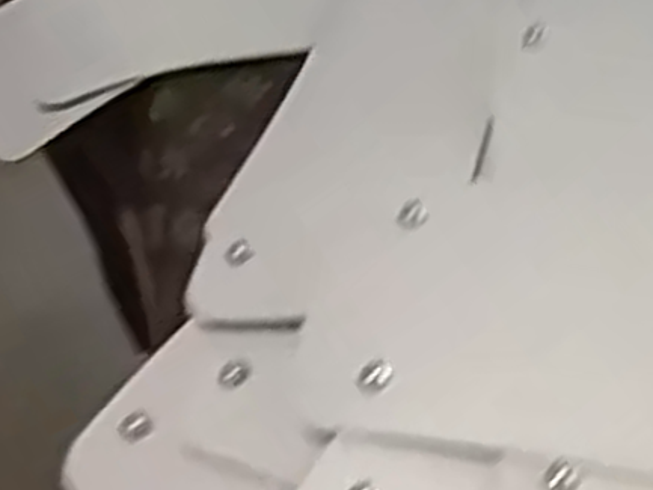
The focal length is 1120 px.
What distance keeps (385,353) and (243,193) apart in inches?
5.91

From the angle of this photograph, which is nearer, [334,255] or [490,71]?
[334,255]

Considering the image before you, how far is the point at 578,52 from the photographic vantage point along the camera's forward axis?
533 millimetres

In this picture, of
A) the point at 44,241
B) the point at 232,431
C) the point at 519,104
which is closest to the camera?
the point at 232,431

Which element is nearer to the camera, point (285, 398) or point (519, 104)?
point (285, 398)

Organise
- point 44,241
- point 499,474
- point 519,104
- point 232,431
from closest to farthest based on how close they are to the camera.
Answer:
point 499,474 → point 232,431 → point 519,104 → point 44,241

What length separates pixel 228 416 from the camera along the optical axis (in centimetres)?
46.3

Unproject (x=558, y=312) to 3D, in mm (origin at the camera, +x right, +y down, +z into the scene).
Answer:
(93, 27, 444)

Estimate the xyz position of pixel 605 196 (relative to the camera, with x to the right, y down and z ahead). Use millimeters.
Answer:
(120, -20, 474)

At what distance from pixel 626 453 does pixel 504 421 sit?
47 millimetres

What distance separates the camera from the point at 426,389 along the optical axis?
0.429 meters

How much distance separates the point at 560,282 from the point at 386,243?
0.075 meters

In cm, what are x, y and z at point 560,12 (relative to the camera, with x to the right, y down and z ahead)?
(11.8, -11.8, 55.8)

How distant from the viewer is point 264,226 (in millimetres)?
521

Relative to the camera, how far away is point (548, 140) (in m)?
0.498

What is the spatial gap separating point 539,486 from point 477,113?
0.189 meters

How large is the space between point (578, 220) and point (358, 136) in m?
0.121

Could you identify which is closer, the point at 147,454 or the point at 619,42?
the point at 147,454

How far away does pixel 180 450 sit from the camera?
467mm

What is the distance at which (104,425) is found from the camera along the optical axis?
0.486 m

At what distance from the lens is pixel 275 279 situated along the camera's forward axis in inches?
19.39

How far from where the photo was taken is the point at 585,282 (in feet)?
1.479

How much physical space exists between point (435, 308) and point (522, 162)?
0.090 metres
